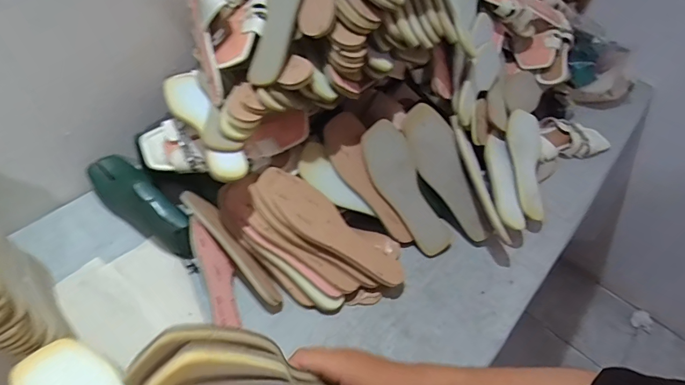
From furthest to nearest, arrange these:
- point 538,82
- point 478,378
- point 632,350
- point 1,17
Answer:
point 632,350 > point 538,82 > point 1,17 > point 478,378

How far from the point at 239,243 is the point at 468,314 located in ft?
1.233

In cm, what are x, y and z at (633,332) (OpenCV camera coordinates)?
(97.4, 47.1, 136.6)

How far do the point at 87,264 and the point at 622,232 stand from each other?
1.479 metres

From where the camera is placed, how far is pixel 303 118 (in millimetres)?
643

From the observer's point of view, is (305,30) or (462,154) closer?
(305,30)

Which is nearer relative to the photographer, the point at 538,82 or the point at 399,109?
the point at 399,109

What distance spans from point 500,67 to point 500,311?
51.1 centimetres

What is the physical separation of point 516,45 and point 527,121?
0.179m

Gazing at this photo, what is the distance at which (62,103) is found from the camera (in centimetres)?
62.9

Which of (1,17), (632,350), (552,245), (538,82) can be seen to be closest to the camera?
(1,17)

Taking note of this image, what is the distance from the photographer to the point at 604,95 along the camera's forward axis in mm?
910

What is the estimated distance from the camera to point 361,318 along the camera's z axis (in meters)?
0.616

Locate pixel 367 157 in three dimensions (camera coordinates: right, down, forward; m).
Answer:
(0.042, -0.058, 0.676)

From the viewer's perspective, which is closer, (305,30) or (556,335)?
(305,30)

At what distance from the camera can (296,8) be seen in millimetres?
560

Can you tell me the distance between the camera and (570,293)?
1435 millimetres

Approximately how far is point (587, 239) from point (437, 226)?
3.097 ft

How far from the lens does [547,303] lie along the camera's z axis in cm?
140.8

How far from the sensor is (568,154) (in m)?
0.838

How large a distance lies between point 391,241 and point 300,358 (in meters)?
0.342

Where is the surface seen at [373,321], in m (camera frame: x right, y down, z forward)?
(0.047, 0.195, 0.613)

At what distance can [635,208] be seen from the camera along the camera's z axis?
4.086 feet
